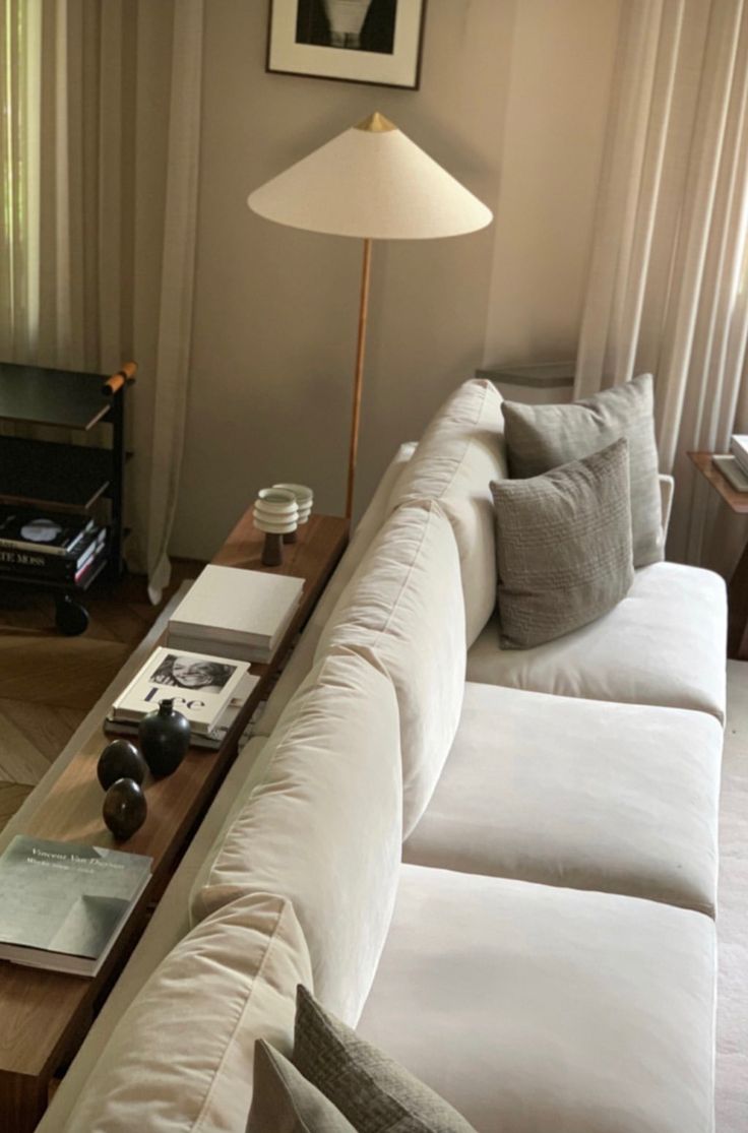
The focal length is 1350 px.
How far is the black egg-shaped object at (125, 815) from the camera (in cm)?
202.7
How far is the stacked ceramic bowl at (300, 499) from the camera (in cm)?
321.7
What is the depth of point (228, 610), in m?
2.715
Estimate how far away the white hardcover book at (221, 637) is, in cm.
263.5
